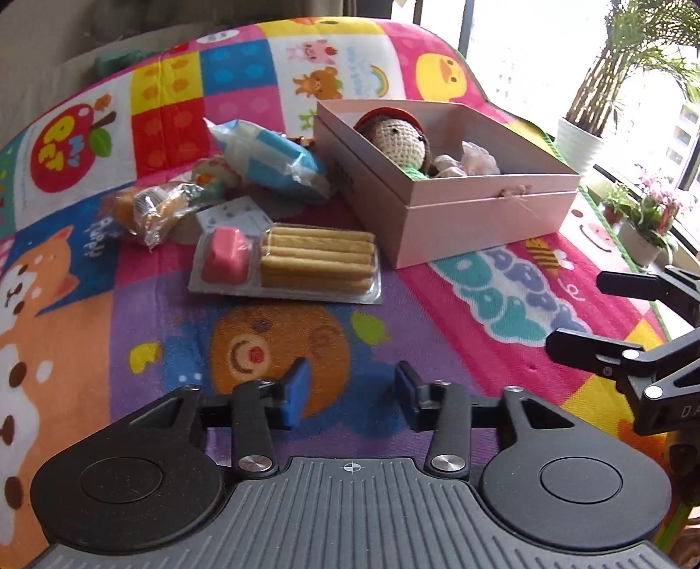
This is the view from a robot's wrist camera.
[request] I'm trying to tell which is farther from the camera, the spot at (85, 376) or the spot at (193, 48).
[reply] spot at (193, 48)
[request] does the spot at (222, 250) sit further than 30 centimeters away from the lens
True or false?
[reply] false
[request] Give the depth of the spot at (137, 396) relative to the camera. Use centimeters. Leave out the unit.
[reply] 14.9
[request] In terms of depth, which comes first from the camera: the spot at (293, 96) or the spot at (557, 234)?
[reply] spot at (557, 234)
[request] Let me know the depth of the spot at (327, 164). Use centimeters. Leave out the unit.
[reply] 30.5
[request] dist the spot at (137, 396) to the spot at (222, 250)? Use centimeters. Leave out the unit.
[reply] 9.9
[request] How far is the spot at (327, 164) to the spot at (193, 48)? Use centimeters. Leave out the unit.
[reply] 31.8
